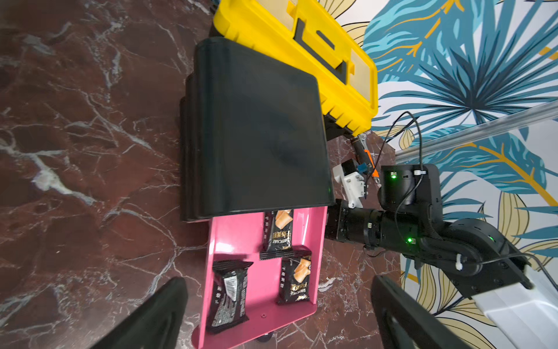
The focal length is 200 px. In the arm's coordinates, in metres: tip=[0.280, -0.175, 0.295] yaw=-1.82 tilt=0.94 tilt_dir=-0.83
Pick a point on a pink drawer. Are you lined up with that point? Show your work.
Pink drawer: at (235, 238)
Where the gripper would land if lowered vertically: (172, 248)
Gap right in the image ≈ 0.050 m
Gap up in the image ≈ 0.015 m
Image right, in the arm's axes = (cos(yaw), sin(yaw)) = (cos(-1.82), sin(-1.82)) = (-0.247, -0.969)
Image up, in the arm's axes = (-sin(yaw), cos(yaw)) = (0.969, -0.247)
Move = gap right × image right + gap up × image up = 0.050 × (-0.247, -0.969) + 0.015 × (0.969, -0.247) = (0.002, -0.052) m
Goal = tip + move = (0.280, -0.175) + (0.002, -0.052) = (0.282, -0.227) m
Distance to move = √(0.002² + (-0.052)²) = 0.052 m
Lined up (within 0.02 m)? 0.052 ≥ 0.02, so no
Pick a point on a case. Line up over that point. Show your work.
Case: at (279, 232)
Where the gripper would land if lowered vertically: (172, 248)
Gap right in the image ≈ 0.105 m
Gap up in the image ≈ 0.022 m
Image right, in the arm's axes = (cos(yaw), sin(yaw)) = (cos(-1.82), sin(-1.82)) = (-0.247, -0.969)
Image up, in the arm's axes = (-sin(yaw), cos(yaw)) = (0.969, -0.247)
Move = gap right × image right + gap up × image up = 0.105 × (-0.247, -0.969) + 0.022 × (0.969, -0.247) = (-0.005, -0.107) m
Goal = tip + move = (0.280, -0.175) + (-0.005, -0.107) = (0.275, -0.282) m
Distance to move = √((-0.005)² + (-0.107)²) = 0.107 m
Already lined up (within 0.02 m)? 0.107 ≥ 0.02, so no
